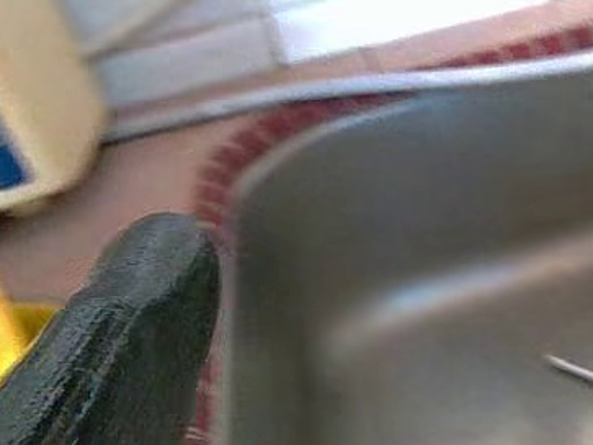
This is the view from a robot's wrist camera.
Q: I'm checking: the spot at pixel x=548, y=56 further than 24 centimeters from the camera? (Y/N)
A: Y
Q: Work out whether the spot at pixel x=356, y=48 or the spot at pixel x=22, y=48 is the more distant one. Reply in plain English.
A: Of the spot at pixel x=356, y=48 and the spot at pixel x=22, y=48, the one farther from the camera is the spot at pixel x=356, y=48.
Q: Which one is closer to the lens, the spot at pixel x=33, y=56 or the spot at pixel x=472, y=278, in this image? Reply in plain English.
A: Of the spot at pixel x=33, y=56 and the spot at pixel x=472, y=278, the one in front from the camera's view is the spot at pixel x=33, y=56.
